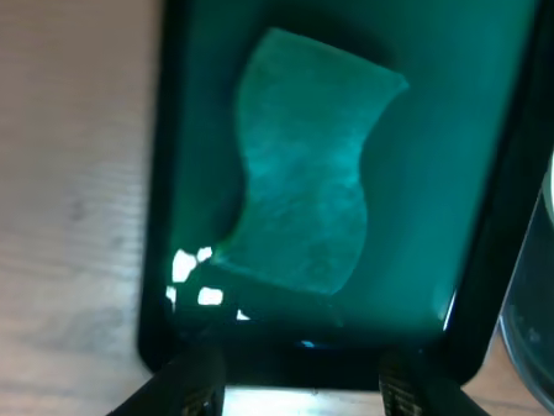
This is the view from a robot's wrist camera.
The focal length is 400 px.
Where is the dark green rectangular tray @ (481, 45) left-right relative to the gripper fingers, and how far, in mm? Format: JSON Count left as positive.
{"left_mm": -95}
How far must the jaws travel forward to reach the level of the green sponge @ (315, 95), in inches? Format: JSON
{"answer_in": 4.4}
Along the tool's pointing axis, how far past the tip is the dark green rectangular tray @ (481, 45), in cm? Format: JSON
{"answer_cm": 15.7}
